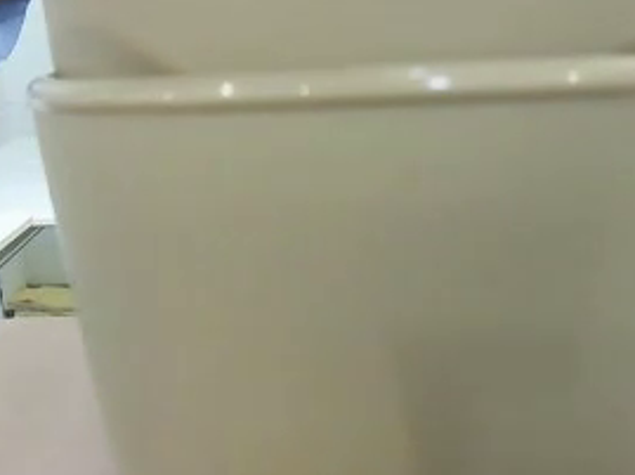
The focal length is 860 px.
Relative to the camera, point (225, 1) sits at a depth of 2.6 inches.
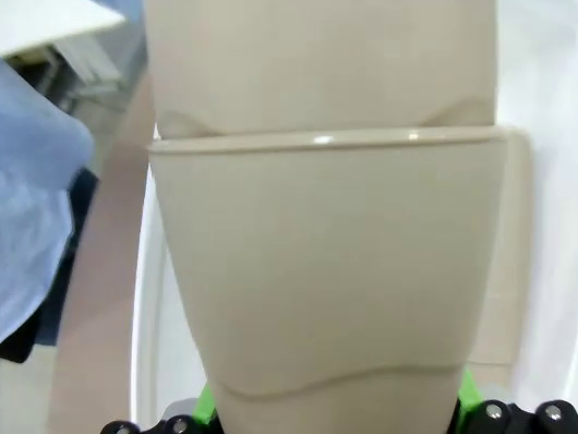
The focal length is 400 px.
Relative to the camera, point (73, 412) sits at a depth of 16.3 inches.
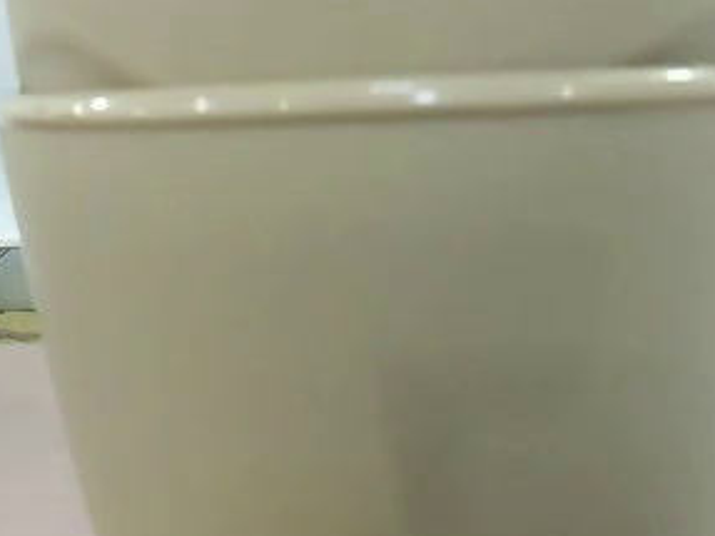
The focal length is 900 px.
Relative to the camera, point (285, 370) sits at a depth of 2.6 inches.
